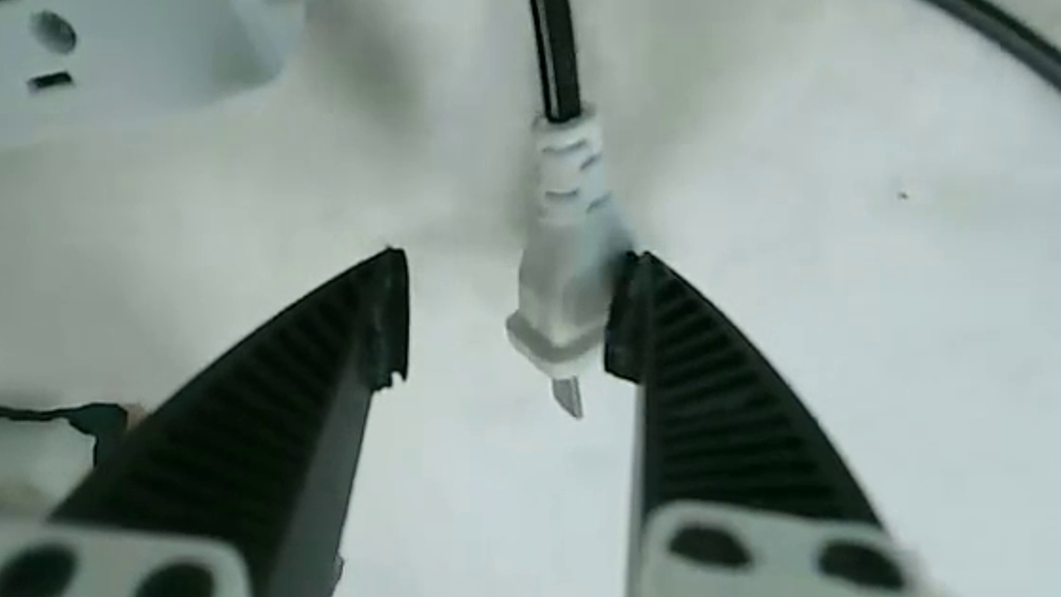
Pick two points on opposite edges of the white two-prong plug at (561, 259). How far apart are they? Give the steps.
Physical size ≈ 1.5 cm
Endpoints: (524, 254), (619, 268)
Size in pixels = √((619 − 524)² + (268 − 254)²) = 96 px
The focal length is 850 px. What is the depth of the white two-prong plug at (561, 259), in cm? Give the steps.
Distance = focal length × physical size ÷ size in pixels = 850 × 1.5 ÷ 96 = 13.3 cm
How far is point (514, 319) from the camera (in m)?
0.146
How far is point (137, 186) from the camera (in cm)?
15.1
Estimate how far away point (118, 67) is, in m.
0.109
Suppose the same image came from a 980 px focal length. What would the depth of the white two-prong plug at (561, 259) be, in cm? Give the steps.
Distance = focal length × physical size ÷ size in pixels = 980 × 1.5 ÷ 96 = 15.3 cm
